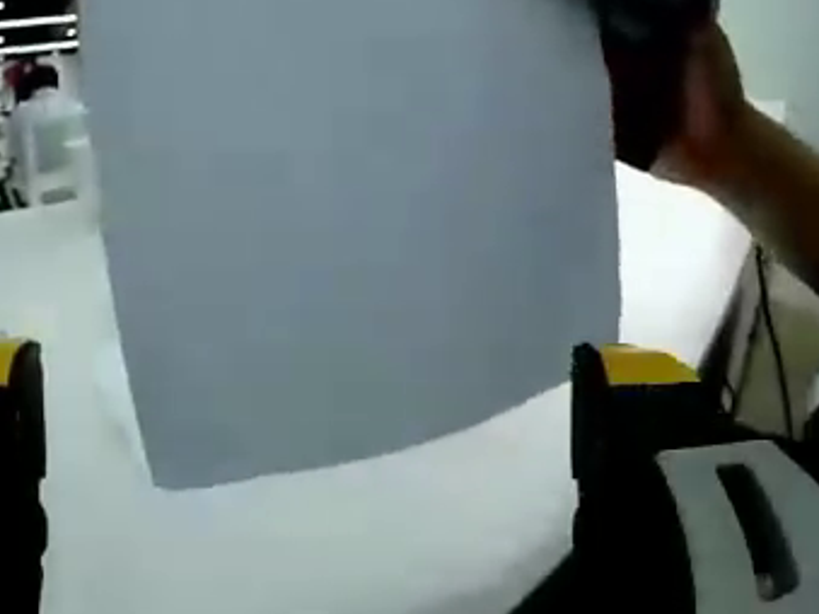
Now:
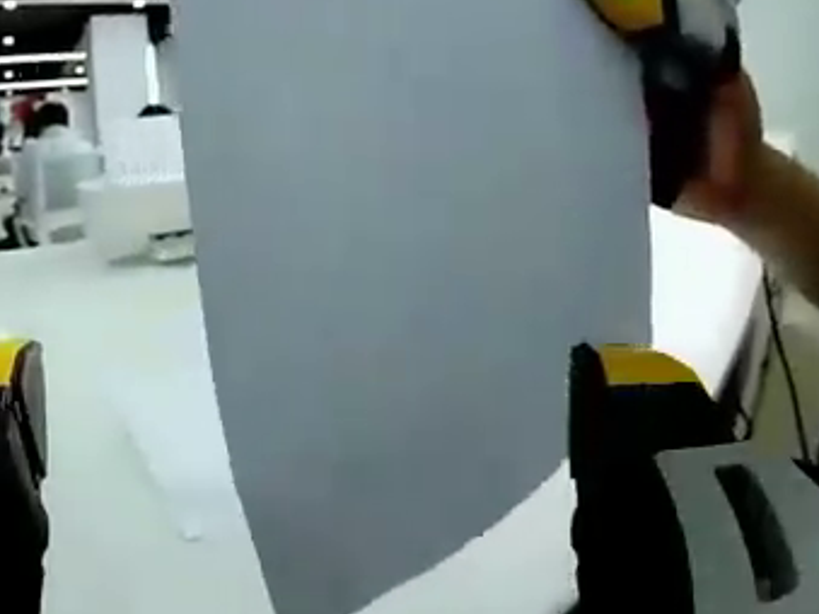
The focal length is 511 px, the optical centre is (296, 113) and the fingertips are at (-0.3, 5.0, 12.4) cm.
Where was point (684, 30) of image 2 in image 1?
out of view
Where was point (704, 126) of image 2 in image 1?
[679, 81]
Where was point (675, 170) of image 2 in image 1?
[649, 133]
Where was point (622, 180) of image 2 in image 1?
[580, 136]
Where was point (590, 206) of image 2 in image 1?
[543, 170]
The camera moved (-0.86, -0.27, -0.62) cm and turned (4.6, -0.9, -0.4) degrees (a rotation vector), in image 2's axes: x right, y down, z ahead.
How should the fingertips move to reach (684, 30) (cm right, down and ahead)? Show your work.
Same point in image 1: out of view, so can't triangulate
Depth ≈ 16.9 cm
Right of the camera ≈ 16.6 cm
Down from the camera ≈ -3.5 cm
From the fingertips = (right, down, depth) - fingertips = (16.6, -3.5, 16.9) - (-0.3, 5.0, 12.4) = (16.9, -8.5, 4.5) cm
Would the fingertips close on that exact spot? no
